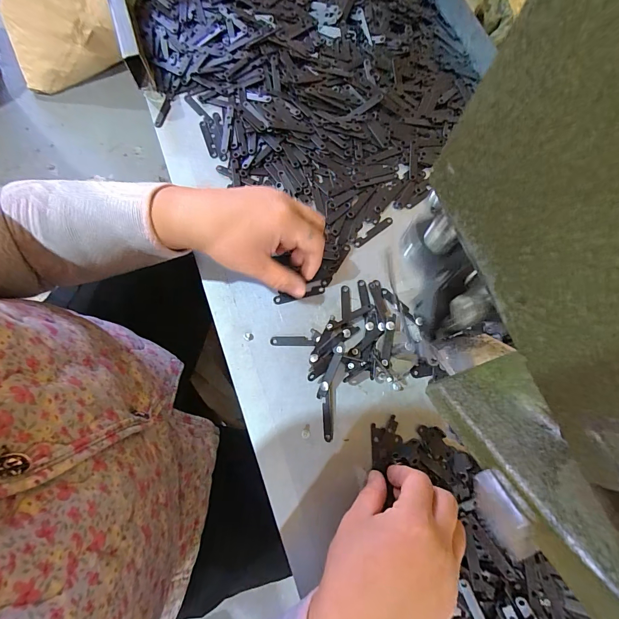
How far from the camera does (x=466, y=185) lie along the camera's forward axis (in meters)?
0.09

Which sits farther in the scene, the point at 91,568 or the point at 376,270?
the point at 376,270

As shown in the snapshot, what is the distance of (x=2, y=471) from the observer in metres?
0.19

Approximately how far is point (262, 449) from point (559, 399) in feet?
0.87

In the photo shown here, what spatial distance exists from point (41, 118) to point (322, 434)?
173.8 centimetres

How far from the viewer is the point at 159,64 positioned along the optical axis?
0.41 m

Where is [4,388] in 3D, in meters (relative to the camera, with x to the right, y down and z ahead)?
(-0.182, 0.047, 0.202)

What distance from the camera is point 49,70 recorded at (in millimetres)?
1295

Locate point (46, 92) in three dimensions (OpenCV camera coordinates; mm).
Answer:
(-1049, -865, 1349)

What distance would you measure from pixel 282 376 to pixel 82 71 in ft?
5.36

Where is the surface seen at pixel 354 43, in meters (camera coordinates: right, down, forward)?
(0.054, -0.321, 0.407)

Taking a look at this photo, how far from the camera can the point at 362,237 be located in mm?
359

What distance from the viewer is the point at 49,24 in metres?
1.20

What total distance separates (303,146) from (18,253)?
0.970ft

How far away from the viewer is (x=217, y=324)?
33.3cm

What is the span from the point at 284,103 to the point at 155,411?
36.2 centimetres

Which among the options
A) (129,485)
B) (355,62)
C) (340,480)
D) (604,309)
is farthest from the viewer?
(355,62)

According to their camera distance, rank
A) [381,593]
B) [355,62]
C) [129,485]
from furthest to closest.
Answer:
[355,62]
[129,485]
[381,593]

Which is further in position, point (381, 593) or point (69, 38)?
point (69, 38)

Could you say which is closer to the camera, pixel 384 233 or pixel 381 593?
pixel 381 593

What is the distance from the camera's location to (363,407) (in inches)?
12.42

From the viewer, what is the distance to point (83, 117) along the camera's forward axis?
1.37 m

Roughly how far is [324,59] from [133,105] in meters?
1.31
